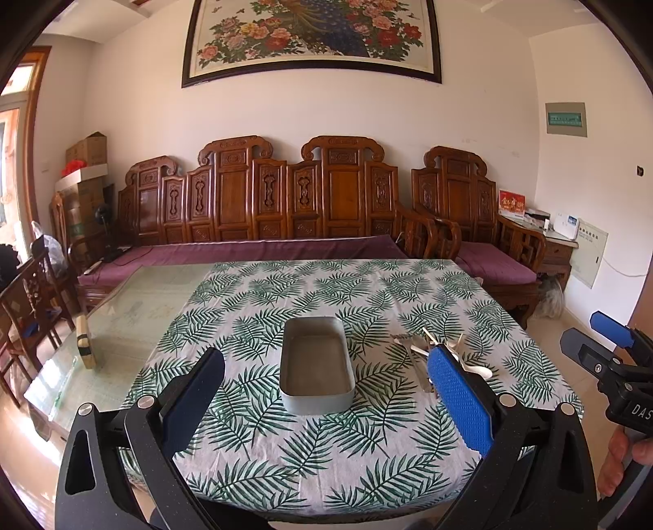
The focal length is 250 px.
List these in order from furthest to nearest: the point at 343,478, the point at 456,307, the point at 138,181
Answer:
the point at 138,181 > the point at 456,307 > the point at 343,478

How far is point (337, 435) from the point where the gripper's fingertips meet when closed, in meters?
0.296

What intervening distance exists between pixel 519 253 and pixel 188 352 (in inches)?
69.80

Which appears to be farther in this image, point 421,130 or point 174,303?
point 421,130

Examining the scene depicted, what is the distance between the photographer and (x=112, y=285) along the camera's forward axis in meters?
1.006

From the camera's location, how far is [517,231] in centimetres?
127.1

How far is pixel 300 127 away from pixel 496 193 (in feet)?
4.920

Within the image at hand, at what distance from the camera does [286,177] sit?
146.7 centimetres

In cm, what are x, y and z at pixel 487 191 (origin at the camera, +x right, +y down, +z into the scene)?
(117.9, -63.1, 148.3)

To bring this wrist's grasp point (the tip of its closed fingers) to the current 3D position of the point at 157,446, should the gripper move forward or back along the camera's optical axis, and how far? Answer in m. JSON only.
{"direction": "back", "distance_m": 0.084}

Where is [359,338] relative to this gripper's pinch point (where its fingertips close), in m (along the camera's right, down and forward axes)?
(0.075, 0.104, 0.422)

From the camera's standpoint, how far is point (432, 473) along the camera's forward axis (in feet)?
0.848

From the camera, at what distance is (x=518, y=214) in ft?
4.887

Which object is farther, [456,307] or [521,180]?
[521,180]

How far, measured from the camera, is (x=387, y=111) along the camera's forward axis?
134.5 centimetres

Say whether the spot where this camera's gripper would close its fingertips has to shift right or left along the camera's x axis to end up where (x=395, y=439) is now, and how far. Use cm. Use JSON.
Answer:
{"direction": "right", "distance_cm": 10.8}

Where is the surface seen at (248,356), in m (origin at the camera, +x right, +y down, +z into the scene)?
(-0.164, 0.167, 0.493)

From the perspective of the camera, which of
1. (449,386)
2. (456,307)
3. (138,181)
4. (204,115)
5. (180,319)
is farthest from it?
(138,181)

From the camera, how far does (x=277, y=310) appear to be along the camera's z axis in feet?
2.130

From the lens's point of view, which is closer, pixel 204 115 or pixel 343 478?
pixel 343 478

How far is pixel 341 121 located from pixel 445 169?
0.767 metres

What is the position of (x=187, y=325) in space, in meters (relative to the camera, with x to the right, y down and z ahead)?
(-0.359, 0.125, 0.571)

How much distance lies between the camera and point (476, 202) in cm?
150.4

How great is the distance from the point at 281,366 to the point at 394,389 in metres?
0.210

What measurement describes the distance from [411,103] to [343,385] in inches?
67.50

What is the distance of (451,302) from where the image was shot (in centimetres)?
68.1

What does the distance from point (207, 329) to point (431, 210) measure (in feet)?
4.905
